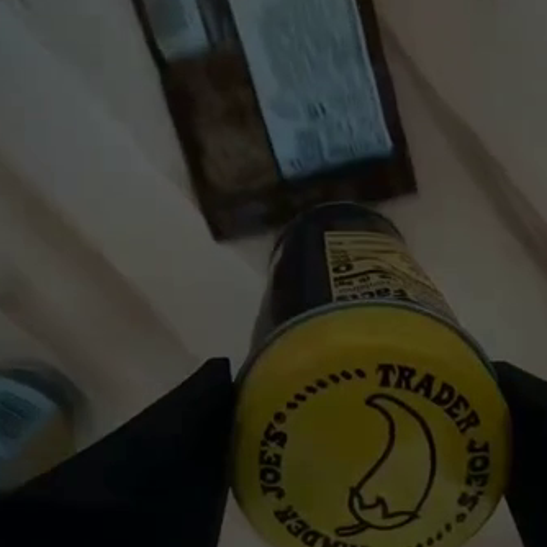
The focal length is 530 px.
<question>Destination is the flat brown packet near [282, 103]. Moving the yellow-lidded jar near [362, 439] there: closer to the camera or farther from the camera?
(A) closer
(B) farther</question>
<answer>(B)</answer>
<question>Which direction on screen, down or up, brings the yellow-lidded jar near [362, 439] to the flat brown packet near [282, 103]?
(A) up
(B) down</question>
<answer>(A)</answer>
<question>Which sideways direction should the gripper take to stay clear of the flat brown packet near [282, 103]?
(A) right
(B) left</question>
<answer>(A)</answer>
